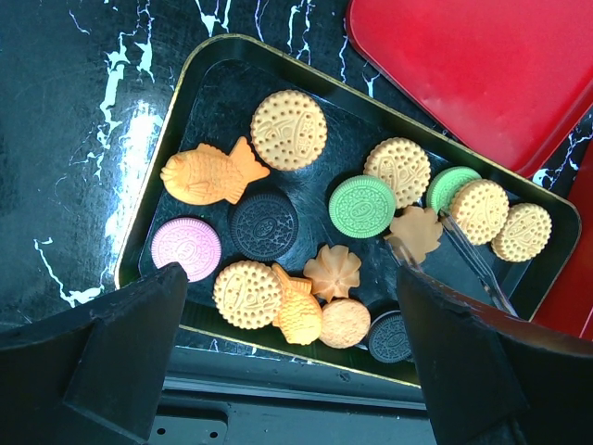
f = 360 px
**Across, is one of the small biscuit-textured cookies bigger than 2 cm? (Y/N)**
Y

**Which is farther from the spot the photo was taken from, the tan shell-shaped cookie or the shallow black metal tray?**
the tan shell-shaped cookie

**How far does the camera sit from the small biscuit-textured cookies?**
22.2 cm

